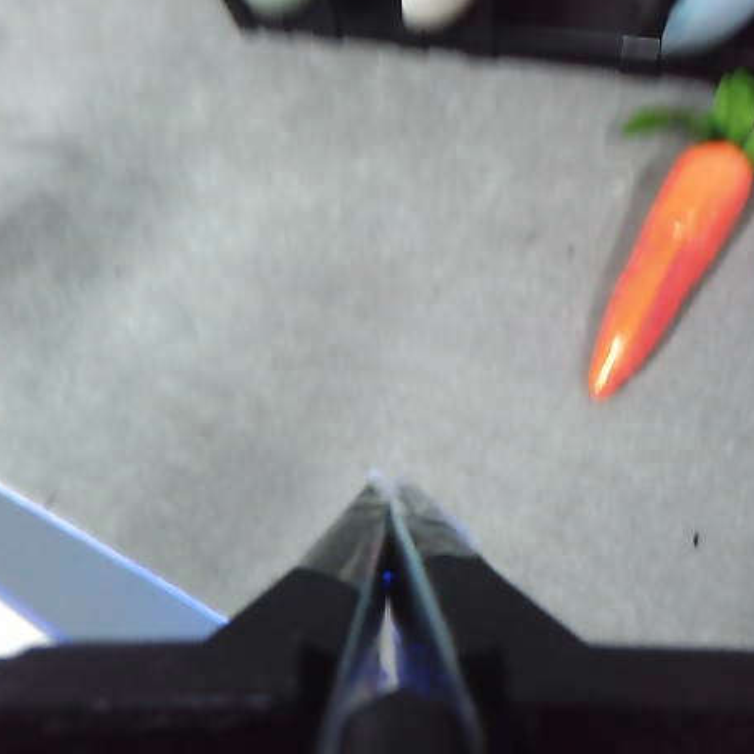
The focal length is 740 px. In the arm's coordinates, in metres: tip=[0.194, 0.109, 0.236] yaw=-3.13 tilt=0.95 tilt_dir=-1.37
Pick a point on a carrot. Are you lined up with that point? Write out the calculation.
Carrot: pixel (746, 129)
Where the gripper would land if lowered straight down: (518, 686)
Offset right in the picture: about 0.142 m
Offset up in the picture: about 0.250 m
Picture right, in the arm's axes = (cos(yaw), sin(yaw)) = (cos(-3.13), sin(-3.13)) = (-1.000, -0.012)
Picture up, in the arm's axes = (-sin(yaw), cos(yaw)) = (0.012, -1.000)
Move = offset right * picture right + offset up * picture up = 0.142 * (-1.000, -0.012) + 0.250 * (0.012, -1.000) = (-0.139, -0.252) m
Goal = tip + move = (0.194, 0.109) + (-0.139, -0.252) = (0.055, -0.143) m
Length of the move = sqrt((-0.139)^2 + (-0.252)^2) = 0.288 m
Lined up (within 0.02 m)? 0.288 >= 0.02, so no
